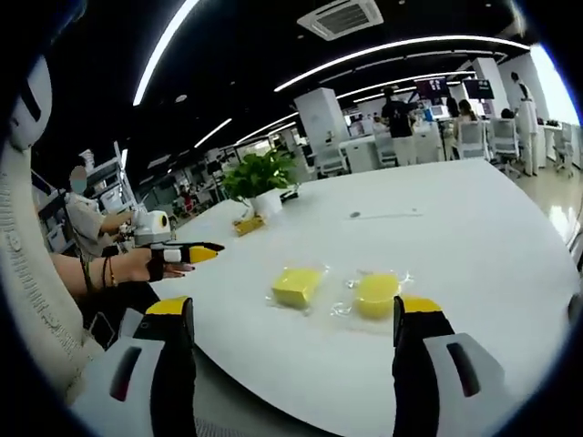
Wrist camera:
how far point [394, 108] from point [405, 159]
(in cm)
79 cm
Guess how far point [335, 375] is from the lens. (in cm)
20 cm
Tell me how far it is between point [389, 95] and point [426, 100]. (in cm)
87 cm
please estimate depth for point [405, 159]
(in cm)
247 cm
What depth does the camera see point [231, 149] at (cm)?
537 cm
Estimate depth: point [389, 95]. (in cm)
217 cm
